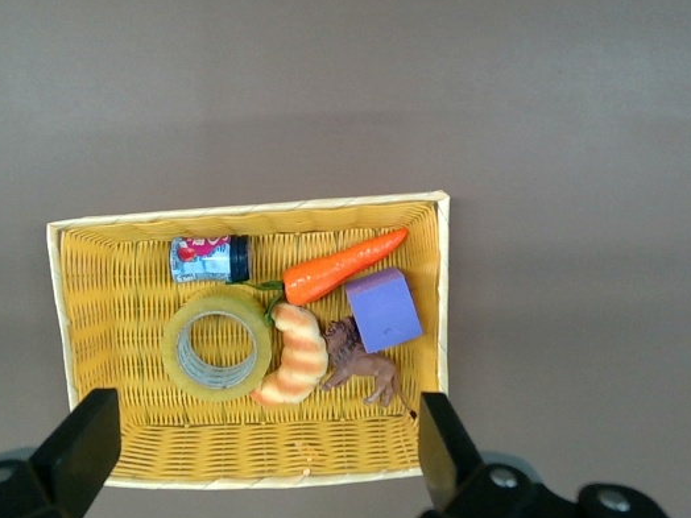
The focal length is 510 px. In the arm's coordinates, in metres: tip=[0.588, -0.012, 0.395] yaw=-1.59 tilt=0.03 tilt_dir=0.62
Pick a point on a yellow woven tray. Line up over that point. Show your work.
Yellow woven tray: pixel (118, 295)
Spot straight below the gripper: (299, 238)
Gap right in the image ≈ -0.202 m
Gap up in the image ≈ -0.062 m
Image right, in the arm's axes = (cos(yaw), sin(yaw)) = (cos(-1.59), sin(-1.59)) = (-0.019, -1.000)
Image up, in the arm's axes = (-sin(yaw), cos(yaw)) = (1.000, -0.019)
Move = gap right · image right + gap up · image up = -0.202 · (-0.019, -1.000) + (-0.062) · (1.000, -0.019) = (-0.058, 0.203) m
Goal = tip + move = (0.588, -0.012) + (-0.058, 0.203) = (0.530, 0.191) m
Distance to move = √((-0.058)² + 0.203²) = 0.211 m
Already lined up (within 0.02 m)? 0.211 ≥ 0.02, so no
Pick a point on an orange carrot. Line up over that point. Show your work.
Orange carrot: pixel (309, 281)
Spot straight below the gripper: (299, 238)
Gap right in the image ≈ 0.010 m
Gap up in the image ≈ -0.041 m
Image right, in the arm's axes = (cos(yaw), sin(yaw)) = (cos(-1.59), sin(-1.59)) = (-0.019, -1.000)
Image up, in the arm's axes = (-sin(yaw), cos(yaw)) = (1.000, -0.019)
Move = gap right · image right + gap up · image up = 0.010 · (-0.019, -1.000) + (-0.041) · (1.000, -0.019) = (-0.041, -0.009) m
Goal = tip + move = (0.588, -0.012) + (-0.041, -0.009) = (0.547, -0.021) m
Distance to move = √((-0.041)² + (-0.009)²) = 0.042 m
Already lined up (within 0.02 m)? 0.042 ≥ 0.02, so no
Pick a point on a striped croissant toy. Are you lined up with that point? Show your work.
Striped croissant toy: pixel (302, 367)
Spot straight below the gripper: (299, 238)
Gap right in the image ≈ 0.002 m
Gap up in the image ≈ -0.132 m
Image right, in the arm's axes = (cos(yaw), sin(yaw)) = (cos(-1.59), sin(-1.59)) = (-0.019, -1.000)
Image up, in the arm's axes = (-sin(yaw), cos(yaw)) = (1.000, -0.019)
Move = gap right · image right + gap up · image up = 0.002 · (-0.019, -1.000) + (-0.132) · (1.000, -0.019) = (-0.132, 0.001) m
Goal = tip + move = (0.588, -0.012) + (-0.132, 0.001) = (0.456, -0.011) m
Distance to move = √((-0.132)² + 0.001²) = 0.132 m
Lined up (within 0.02 m)? 0.132 ≥ 0.02, so no
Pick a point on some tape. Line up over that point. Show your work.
Tape: pixel (206, 381)
Spot straight below the gripper: (299, 238)
Gap right in the image ≈ -0.099 m
Gap up in the image ≈ -0.145 m
Image right, in the arm's axes = (cos(yaw), sin(yaw)) = (cos(-1.59), sin(-1.59)) = (-0.019, -1.000)
Image up, in the arm's axes = (-sin(yaw), cos(yaw)) = (1.000, -0.019)
Move = gap right · image right + gap up · image up = -0.099 · (-0.019, -1.000) + (-0.145) · (1.000, -0.019) = (-0.143, 0.102) m
Goal = tip + move = (0.588, -0.012) + (-0.143, 0.102) = (0.445, 0.090) m
Distance to move = √((-0.143)² + 0.102²) = 0.176 m
Already lined up (within 0.02 m)? 0.176 ≥ 0.02, so no
